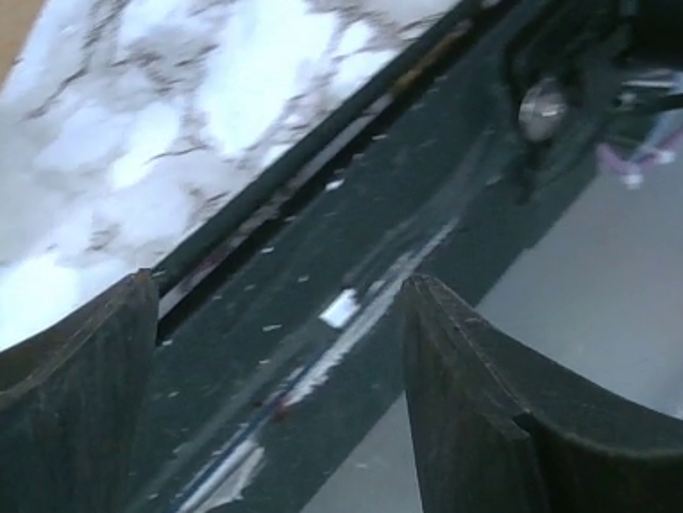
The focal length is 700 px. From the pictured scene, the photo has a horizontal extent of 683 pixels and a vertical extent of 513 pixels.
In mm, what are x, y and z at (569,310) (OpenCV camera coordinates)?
(135, 31, 424)

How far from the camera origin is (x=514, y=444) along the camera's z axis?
0.239 feet

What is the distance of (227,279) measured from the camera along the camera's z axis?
0.786 feet

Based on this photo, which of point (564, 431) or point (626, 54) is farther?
point (626, 54)

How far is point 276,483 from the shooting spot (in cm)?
29.2

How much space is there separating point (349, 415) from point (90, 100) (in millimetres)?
184

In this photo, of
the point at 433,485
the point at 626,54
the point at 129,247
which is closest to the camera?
the point at 433,485

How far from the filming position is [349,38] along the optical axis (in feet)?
0.756

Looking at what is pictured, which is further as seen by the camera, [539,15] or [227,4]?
[539,15]

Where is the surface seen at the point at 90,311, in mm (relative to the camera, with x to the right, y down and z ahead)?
(-42, 9, 116)

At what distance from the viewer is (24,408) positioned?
79 mm

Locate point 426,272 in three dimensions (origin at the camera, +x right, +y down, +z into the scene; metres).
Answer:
(0.037, 0.007, 0.308)

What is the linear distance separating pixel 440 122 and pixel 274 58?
0.093 m

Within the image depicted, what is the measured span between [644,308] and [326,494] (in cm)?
30.0

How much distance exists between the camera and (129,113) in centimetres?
18.7

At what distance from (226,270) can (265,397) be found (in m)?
0.060

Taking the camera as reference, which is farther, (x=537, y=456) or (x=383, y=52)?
(x=383, y=52)

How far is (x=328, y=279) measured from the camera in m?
0.271

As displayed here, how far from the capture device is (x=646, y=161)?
40.9 centimetres

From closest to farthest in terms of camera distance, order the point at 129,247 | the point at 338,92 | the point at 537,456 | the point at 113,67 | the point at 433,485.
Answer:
the point at 537,456 < the point at 433,485 < the point at 113,67 < the point at 129,247 < the point at 338,92

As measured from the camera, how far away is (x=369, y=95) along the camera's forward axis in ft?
0.815

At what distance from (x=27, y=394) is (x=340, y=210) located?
0.613 ft

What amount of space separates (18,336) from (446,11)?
18.4 cm
